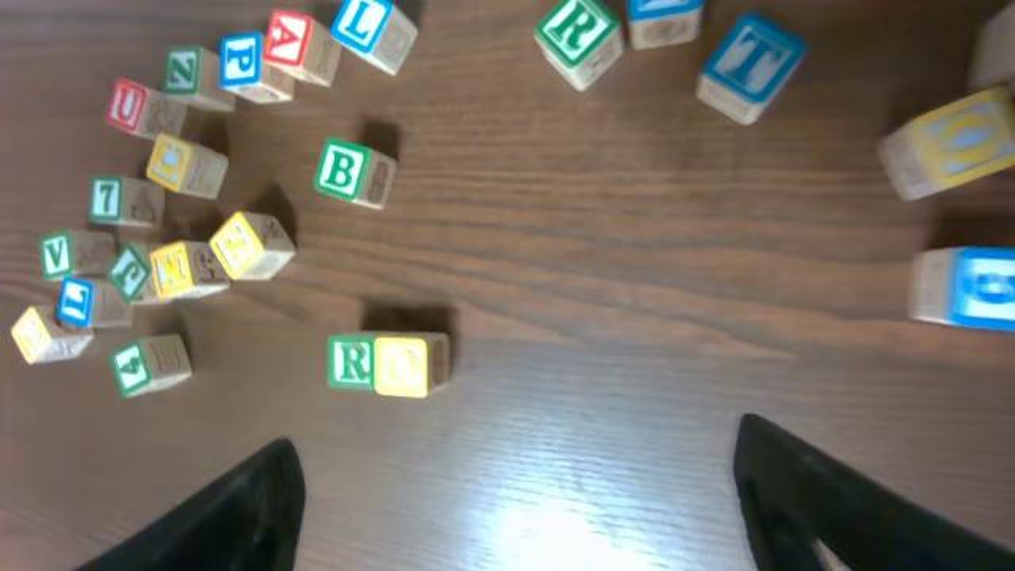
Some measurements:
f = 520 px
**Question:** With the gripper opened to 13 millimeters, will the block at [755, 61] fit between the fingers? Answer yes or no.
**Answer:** No

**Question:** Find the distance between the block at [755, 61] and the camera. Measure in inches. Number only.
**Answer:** 8.5

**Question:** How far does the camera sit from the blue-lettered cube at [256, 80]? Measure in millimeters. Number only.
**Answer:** 297

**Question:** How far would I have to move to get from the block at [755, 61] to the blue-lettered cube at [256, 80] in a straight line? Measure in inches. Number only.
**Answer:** 10.4

